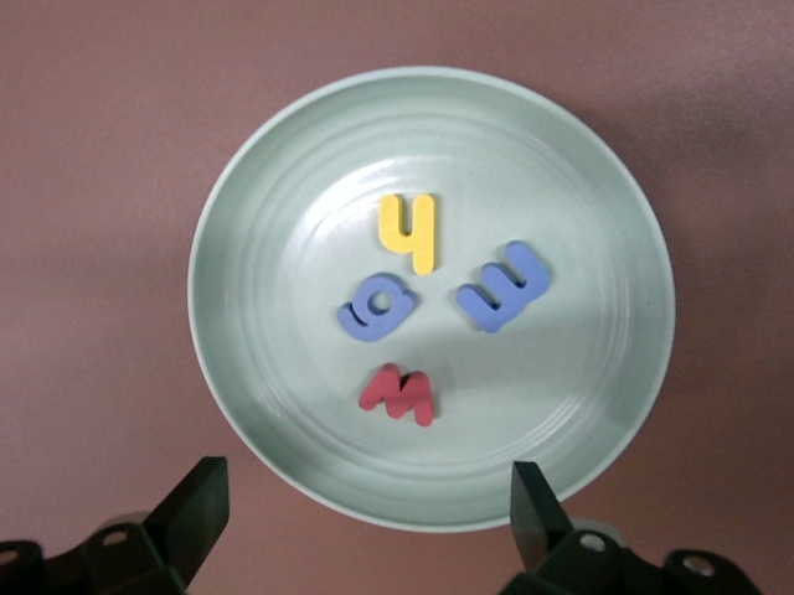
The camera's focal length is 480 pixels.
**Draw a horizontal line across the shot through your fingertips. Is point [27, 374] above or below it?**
In the shot, point [27, 374] is above the fingertips.

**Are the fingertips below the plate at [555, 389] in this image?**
Yes.

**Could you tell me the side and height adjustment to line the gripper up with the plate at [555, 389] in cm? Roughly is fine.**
You'd go 8 cm right and 2 cm up.

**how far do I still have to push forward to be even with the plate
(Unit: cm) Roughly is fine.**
6 cm along the approach axis.

